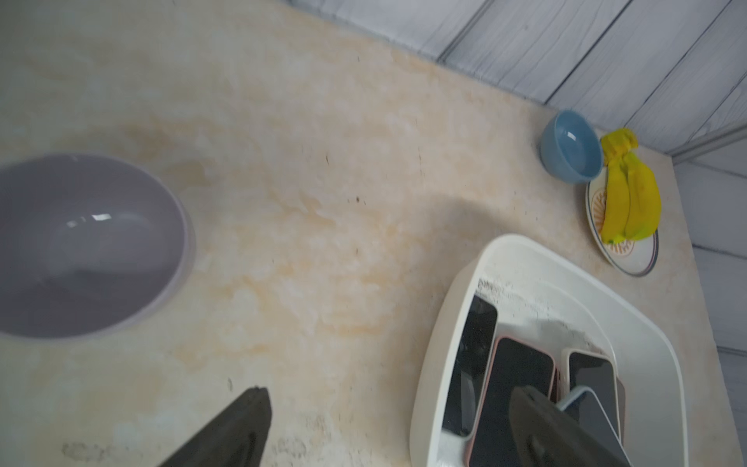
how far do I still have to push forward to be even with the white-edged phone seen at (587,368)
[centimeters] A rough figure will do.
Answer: 17 cm
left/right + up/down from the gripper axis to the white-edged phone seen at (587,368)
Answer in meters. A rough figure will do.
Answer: 0.27 m right / 0.20 m down
